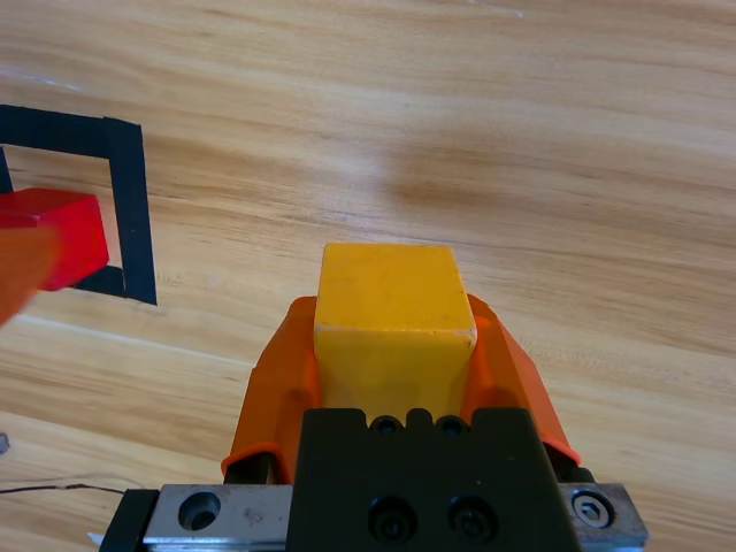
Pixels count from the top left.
Estimate how far from the lens the yellow cube seen at [393, 303] is. -> around 12.1 cm
At what distance from the camera does the red cube seen at [64, 236] appear? -> around 22.2 cm
Between the point at [90, 436] and the point at [235, 276], which is at greater depth? -> the point at [90, 436]
